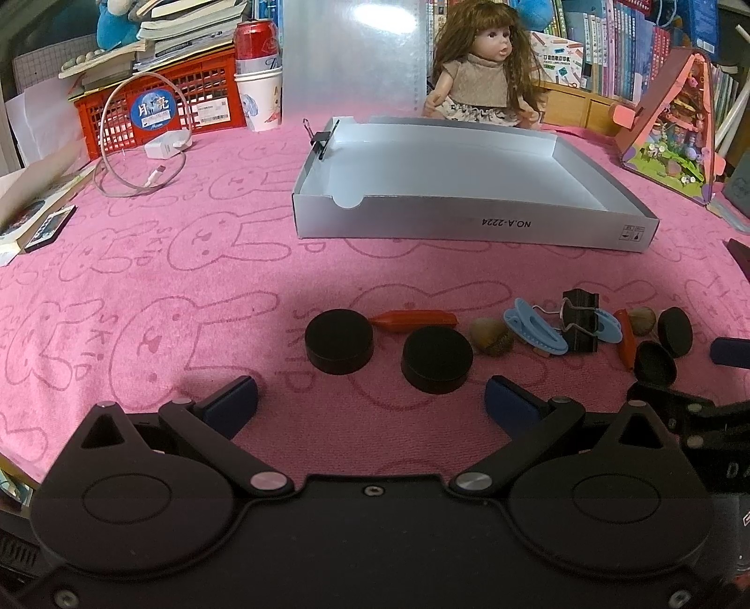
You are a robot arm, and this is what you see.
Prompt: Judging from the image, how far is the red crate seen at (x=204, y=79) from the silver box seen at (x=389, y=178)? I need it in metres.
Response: Approx. 0.425 metres.

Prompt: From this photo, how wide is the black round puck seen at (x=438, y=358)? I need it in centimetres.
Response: Approx. 3.2 centimetres.

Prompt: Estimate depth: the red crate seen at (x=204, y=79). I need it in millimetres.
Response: Approx. 464 millimetres.

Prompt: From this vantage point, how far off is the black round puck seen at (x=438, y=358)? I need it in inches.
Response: Approx. 6.2 inches.

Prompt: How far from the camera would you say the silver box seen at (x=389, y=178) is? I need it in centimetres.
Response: Approx. 31.8 centimetres.

